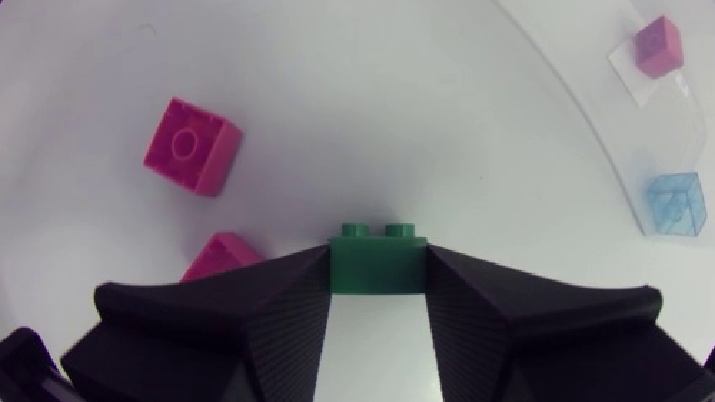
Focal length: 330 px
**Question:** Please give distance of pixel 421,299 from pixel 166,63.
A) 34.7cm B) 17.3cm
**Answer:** B) 17.3cm

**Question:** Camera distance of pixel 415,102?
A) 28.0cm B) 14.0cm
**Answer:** B) 14.0cm

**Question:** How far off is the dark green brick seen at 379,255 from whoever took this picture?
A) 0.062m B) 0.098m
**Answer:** B) 0.098m

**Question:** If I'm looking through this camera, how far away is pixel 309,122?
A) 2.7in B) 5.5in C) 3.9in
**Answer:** B) 5.5in

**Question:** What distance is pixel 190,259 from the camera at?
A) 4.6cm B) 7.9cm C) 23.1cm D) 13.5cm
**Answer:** D) 13.5cm

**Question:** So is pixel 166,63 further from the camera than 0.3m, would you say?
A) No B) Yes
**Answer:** A) No

